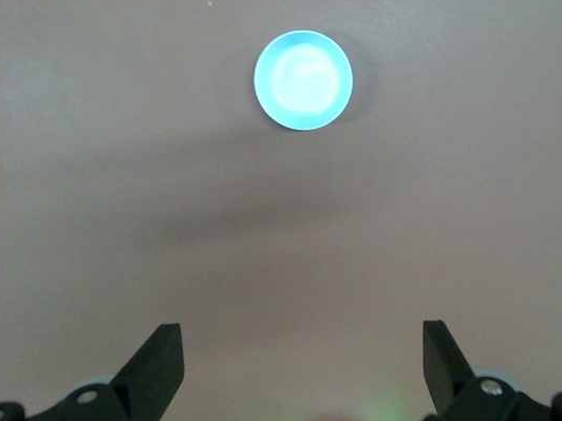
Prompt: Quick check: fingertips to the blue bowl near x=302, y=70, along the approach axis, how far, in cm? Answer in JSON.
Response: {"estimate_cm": 39}

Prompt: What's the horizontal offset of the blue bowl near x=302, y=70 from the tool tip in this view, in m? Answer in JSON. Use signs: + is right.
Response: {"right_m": -0.02}

